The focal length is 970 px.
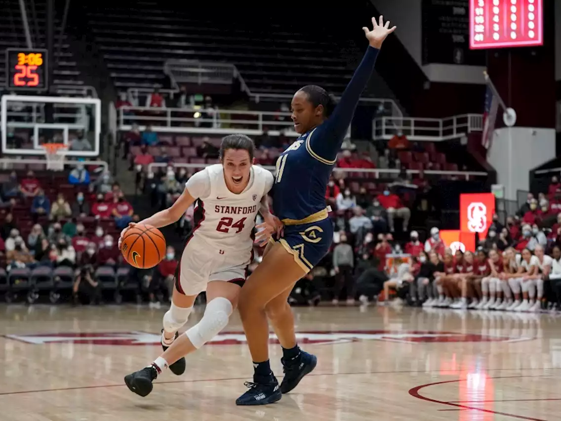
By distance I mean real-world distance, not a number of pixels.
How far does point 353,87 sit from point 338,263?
610 inches

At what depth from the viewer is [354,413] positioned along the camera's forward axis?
5209 millimetres

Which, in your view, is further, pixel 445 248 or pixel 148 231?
pixel 445 248

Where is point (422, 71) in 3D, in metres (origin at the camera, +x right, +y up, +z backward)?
(4.63, 4.52, -31.74)

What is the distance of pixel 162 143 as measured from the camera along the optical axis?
2625 centimetres

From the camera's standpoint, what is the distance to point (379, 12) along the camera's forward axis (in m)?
33.6

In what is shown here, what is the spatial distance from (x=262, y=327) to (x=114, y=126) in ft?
69.2

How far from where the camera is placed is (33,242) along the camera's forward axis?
20.0 meters

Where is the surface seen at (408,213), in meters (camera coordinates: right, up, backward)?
(3.11, -0.07, -23.58)

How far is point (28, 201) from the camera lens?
21.4m

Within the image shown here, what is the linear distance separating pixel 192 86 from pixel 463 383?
2470cm

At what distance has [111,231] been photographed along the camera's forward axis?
21.0 metres

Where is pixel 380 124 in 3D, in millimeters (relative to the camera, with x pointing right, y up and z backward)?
(3077, 2652, -29919)

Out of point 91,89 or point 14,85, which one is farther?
point 91,89

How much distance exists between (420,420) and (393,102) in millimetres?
26608

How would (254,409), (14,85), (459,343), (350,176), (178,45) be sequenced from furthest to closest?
(178,45)
(350,176)
(14,85)
(459,343)
(254,409)

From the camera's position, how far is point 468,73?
104ft

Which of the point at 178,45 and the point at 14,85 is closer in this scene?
the point at 14,85

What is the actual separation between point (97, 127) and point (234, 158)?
15.7 meters

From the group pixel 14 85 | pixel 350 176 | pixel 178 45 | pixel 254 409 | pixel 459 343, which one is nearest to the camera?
pixel 254 409

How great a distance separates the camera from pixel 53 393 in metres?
5.97

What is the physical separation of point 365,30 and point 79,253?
48.2 ft

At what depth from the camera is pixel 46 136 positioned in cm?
2149
